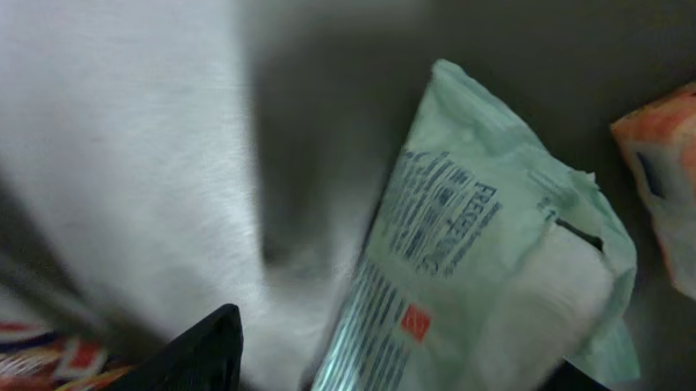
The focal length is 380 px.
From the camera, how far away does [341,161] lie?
0.326 ft

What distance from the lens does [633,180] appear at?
0.324 feet

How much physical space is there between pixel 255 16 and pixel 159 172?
1.89 inches

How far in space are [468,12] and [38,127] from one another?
11.3cm

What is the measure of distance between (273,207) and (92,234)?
0.179 feet

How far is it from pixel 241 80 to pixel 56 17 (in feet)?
0.149

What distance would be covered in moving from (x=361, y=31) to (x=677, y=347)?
0.447 ft

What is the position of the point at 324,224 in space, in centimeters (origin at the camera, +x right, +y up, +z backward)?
(-0.6, -0.8, -10.5)

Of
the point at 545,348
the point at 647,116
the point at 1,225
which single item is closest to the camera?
the point at 545,348

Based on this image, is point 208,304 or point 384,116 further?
point 208,304

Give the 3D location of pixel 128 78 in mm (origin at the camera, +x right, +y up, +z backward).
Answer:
(-55, 29, -94)

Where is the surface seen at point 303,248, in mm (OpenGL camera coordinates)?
(-13, -15, -108)

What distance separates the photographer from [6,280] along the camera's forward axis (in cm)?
11.1

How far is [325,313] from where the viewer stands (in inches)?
4.55

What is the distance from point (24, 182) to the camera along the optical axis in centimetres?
10.5

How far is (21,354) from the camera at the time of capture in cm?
10.2

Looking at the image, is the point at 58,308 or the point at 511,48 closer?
the point at 511,48

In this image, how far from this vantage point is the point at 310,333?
0.118 m

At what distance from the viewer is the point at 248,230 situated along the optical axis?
0.106m

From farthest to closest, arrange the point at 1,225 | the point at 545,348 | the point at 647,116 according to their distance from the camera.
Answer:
the point at 1,225 > the point at 647,116 > the point at 545,348

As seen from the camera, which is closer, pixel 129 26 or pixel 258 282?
pixel 129 26

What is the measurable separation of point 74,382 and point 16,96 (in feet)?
0.260

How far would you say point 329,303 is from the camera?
114 millimetres
